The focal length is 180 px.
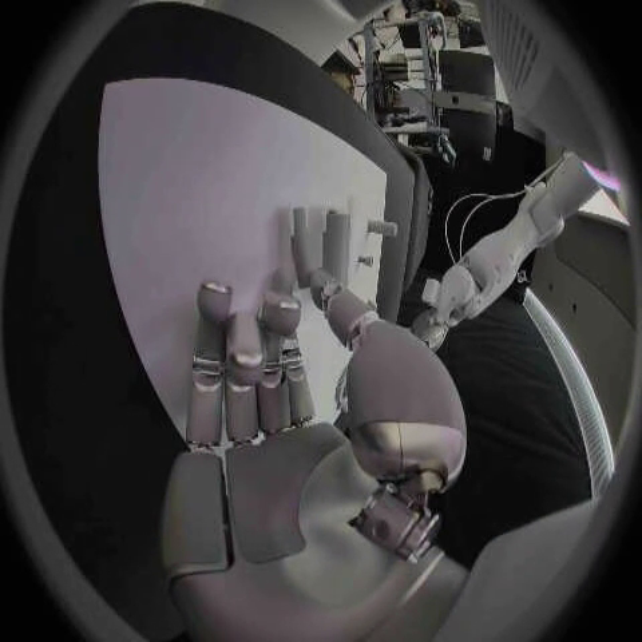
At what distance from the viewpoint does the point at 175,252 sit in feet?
0.251

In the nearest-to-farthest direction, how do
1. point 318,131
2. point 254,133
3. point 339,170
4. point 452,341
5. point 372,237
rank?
point 254,133
point 318,131
point 339,170
point 372,237
point 452,341

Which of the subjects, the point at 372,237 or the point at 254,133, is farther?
the point at 372,237

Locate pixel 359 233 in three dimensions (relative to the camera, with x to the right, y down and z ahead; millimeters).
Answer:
(57, -93, 227)

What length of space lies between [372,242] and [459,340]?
1457mm

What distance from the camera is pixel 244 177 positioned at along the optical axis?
0.095 metres

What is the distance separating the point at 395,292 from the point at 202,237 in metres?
0.594

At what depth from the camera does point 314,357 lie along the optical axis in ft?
0.705

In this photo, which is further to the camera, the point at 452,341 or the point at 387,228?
the point at 452,341

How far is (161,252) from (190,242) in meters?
0.017

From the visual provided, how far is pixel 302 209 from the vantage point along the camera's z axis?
123mm

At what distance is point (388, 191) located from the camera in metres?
0.320

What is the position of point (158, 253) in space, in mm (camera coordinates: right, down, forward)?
(-82, -28, 69)

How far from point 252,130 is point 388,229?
0.650 feet

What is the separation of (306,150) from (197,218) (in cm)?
10.3

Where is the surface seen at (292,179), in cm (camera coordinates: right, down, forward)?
(-1.9, -8.9, 12.5)

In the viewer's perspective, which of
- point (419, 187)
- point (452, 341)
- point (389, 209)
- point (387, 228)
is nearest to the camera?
point (387, 228)

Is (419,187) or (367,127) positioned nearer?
(367,127)

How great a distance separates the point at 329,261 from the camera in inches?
6.35

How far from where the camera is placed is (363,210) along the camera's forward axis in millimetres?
227

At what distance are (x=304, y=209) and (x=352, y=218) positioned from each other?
99mm

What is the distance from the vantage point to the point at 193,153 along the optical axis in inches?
2.64

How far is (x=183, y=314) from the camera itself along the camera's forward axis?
88 millimetres
